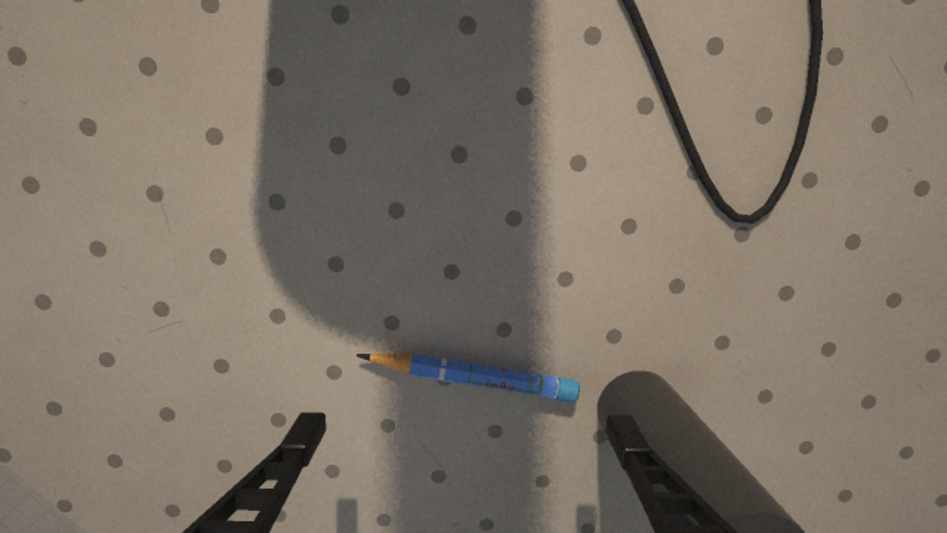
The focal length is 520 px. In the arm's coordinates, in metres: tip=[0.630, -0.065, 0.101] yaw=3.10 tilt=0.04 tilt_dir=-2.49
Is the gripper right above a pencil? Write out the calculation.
Pencil: at (480, 375)
Spot straight below the gripper: (464, 373)
Gap right in the image ≈ 0.006 m
Gap up in the image ≈ -0.001 m
Image right, in the arm's axes = (cos(yaw), sin(yaw)) = (cos(3.10), sin(3.10)) = (-0.999, 0.042)
Image up, in the arm's axes = (-sin(yaw), cos(yaw)) = (-0.042, -0.999)
Move = gap right × image right + gap up × image up = 0.006 × (-0.999, 0.042) + (-0.001) × (-0.042, -0.999) = (-0.006, 0.001) m
Target = tip + move = (0.630, -0.065) + (-0.006, 0.001) = (0.624, -0.064) m
Distance to move = √((-0.006)² + 0.001²) = 0.006 m
Lined up (within 0.02 m)? 0.006 < 0.02, so yes
